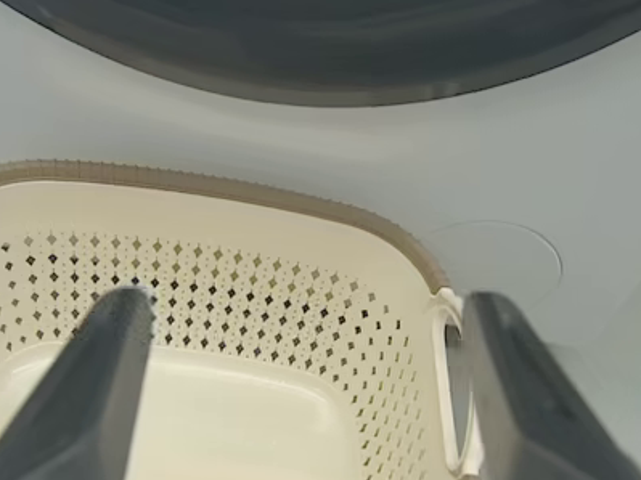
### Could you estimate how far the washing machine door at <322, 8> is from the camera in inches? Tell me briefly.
13.7 inches.

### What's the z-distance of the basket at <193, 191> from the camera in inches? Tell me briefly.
It's about 18.1 inches away.

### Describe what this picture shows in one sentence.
Two dark gripper fingers reach over an empty cream basket with a brownish rim, in front of a light grey surface with a large dark curved shape at the top.

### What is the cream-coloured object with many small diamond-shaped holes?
It is a plastic basket, like one used for laundry.

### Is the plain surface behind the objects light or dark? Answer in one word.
Light

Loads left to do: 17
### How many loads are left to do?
There are 17 loads left to do.

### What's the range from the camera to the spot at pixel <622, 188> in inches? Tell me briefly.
Depth: 18.4 inches.

